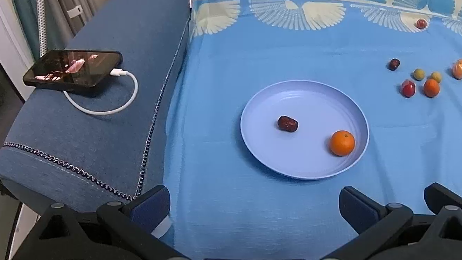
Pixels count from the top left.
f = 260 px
> From one position equally far from both, which of the round pale-lavender plastic plate near [301, 154] or the orange near [342, 141] would only fit entirely in the frame at a wider zoom?
the round pale-lavender plastic plate
> Which would take less wrapping paper to cover completely, the round pale-lavender plastic plate near [301, 154] or the orange near [342, 141]?
the orange
> With image rows numbered from the top starting at zero, is the row number of the red fruit near [408, 88] smaller than that of the orange near [342, 141]?
yes
